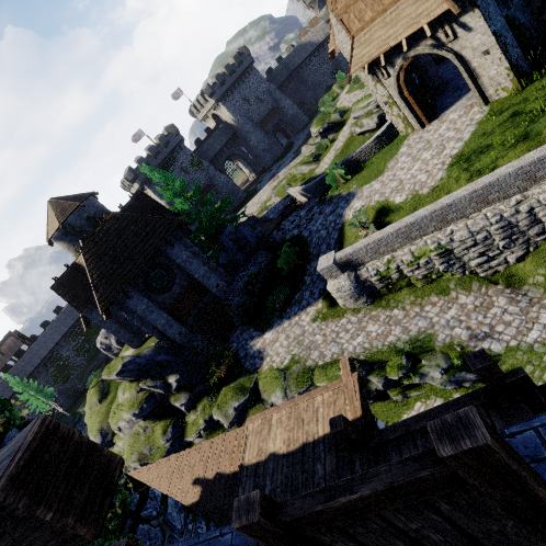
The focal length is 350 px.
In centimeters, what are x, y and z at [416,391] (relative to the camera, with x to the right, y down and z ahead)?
(565, 477, 1461)

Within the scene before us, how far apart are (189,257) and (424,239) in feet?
42.9

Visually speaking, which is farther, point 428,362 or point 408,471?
point 428,362

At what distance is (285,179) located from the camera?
161 feet

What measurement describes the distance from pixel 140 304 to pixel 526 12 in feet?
75.5

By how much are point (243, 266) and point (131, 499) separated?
17.1m

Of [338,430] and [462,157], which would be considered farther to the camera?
[462,157]

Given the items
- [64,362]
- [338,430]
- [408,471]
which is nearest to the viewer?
[408,471]

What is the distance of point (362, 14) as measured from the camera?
16841 millimetres

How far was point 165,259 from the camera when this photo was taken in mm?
21020

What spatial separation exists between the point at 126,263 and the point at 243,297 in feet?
25.1

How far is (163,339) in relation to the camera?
69.6 feet

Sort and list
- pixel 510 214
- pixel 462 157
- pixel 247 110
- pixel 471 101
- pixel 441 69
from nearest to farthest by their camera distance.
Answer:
pixel 510 214
pixel 462 157
pixel 471 101
pixel 441 69
pixel 247 110

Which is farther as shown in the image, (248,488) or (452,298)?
(452,298)

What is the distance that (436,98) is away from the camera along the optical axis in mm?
21253

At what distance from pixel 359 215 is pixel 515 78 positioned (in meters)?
8.16

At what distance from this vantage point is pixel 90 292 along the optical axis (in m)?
29.5

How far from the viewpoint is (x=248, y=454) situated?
10193mm

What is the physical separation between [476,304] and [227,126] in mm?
58747

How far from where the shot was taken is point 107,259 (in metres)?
20.0

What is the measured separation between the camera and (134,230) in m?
20.5

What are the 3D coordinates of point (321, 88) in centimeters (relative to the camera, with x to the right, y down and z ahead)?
(904, -3542, 6815)

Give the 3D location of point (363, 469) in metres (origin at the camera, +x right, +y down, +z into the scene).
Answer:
(1.86, 4.12, 7.55)
